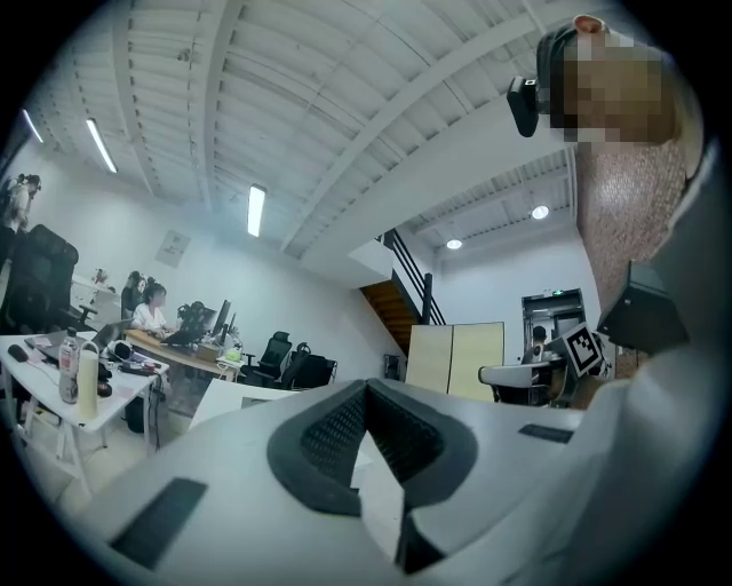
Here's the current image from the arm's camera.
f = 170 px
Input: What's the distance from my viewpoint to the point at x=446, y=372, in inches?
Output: 132.9 in
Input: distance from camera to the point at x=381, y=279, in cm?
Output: 415.7 cm
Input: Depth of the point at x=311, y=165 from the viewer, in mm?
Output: 2003 mm
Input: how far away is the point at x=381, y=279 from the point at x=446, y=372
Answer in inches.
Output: 102.4 in
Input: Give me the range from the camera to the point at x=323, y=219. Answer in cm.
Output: 309.8 cm
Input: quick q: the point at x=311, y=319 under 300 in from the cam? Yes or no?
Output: yes
